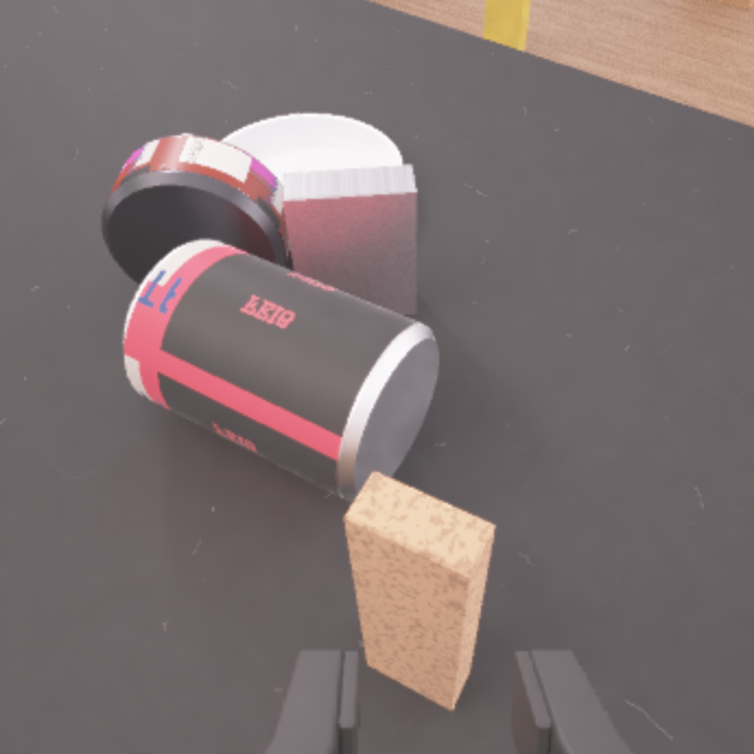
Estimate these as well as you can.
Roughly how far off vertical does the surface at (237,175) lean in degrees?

55°

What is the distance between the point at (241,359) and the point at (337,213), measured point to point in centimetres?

9 centimeters

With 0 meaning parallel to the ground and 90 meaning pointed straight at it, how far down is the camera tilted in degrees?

51°

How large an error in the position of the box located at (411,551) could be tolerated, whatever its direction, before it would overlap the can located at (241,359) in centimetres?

4 centimeters

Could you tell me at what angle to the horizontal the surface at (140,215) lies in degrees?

90°

